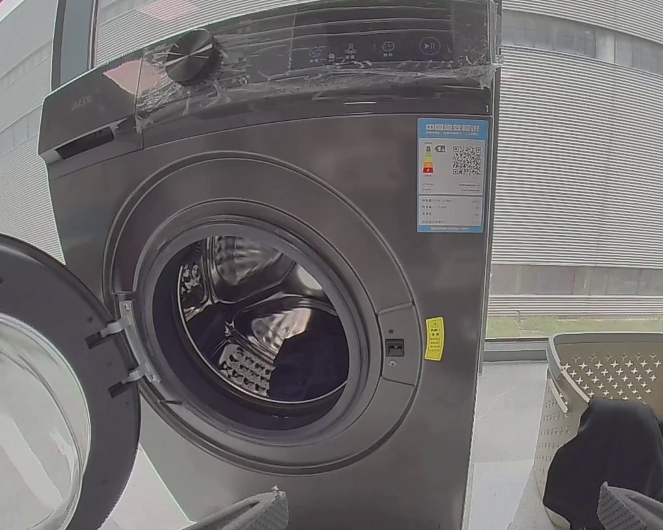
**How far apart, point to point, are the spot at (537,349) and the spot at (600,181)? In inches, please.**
approx. 25.5 in

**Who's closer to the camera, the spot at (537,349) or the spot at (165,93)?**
the spot at (165,93)

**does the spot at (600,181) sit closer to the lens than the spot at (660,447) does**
no

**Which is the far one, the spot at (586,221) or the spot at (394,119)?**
the spot at (586,221)

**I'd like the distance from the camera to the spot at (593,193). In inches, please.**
approx. 36.3 in

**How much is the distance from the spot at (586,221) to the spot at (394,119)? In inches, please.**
approx. 40.5 in

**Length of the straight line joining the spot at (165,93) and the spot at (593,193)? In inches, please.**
approx. 47.0 in

